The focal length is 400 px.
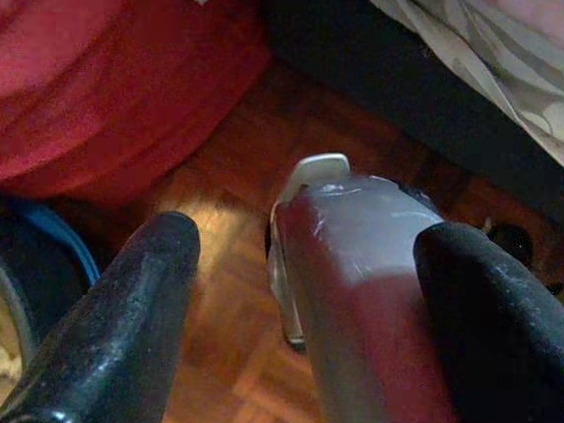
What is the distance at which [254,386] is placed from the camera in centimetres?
57.7

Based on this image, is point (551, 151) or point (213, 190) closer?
point (551, 151)

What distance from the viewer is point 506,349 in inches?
2.56

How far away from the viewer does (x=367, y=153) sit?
0.582 metres

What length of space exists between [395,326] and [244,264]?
0.495m

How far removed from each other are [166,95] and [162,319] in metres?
0.373

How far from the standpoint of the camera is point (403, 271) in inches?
4.35

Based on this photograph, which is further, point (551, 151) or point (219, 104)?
point (219, 104)

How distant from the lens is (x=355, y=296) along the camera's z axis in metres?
0.108

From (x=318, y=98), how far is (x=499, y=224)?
0.327 meters

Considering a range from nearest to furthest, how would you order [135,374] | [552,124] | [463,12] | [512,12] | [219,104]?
[135,374]
[512,12]
[463,12]
[552,124]
[219,104]

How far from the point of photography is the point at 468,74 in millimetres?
334

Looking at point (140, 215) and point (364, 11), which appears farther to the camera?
point (140, 215)

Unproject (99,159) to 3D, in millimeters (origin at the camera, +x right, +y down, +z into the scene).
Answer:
(-178, -50, 384)

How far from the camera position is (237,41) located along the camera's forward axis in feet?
1.531

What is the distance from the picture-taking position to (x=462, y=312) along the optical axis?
0.256 feet

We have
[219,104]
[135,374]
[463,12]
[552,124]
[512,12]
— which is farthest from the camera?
[219,104]

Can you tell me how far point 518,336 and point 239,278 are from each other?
53.3cm

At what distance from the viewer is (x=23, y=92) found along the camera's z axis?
0.255 metres

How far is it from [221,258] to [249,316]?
0.308ft

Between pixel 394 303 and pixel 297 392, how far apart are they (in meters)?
0.533

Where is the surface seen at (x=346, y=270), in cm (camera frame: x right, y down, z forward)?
(2.0, 1.8, 12.1)

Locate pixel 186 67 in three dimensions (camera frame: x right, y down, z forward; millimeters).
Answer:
(-97, -146, 400)
